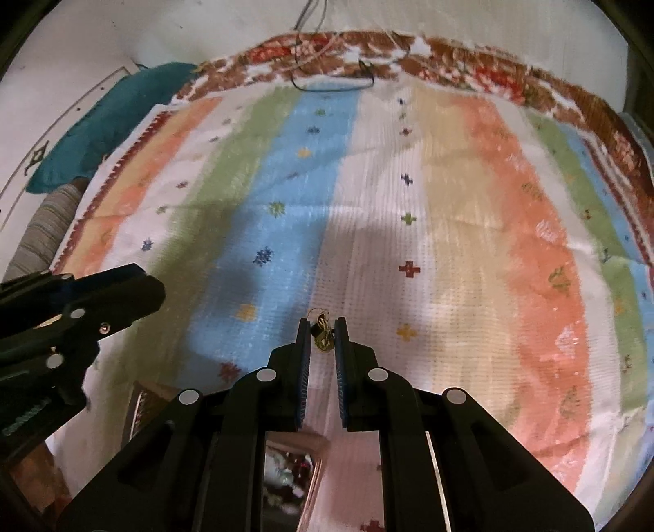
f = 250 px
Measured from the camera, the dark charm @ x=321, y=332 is twelve centimetres away.
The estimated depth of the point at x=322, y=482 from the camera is fourteen centimetres.
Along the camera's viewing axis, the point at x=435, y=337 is eighteen centimetres out.
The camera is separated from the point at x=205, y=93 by fifty-three centimetres.
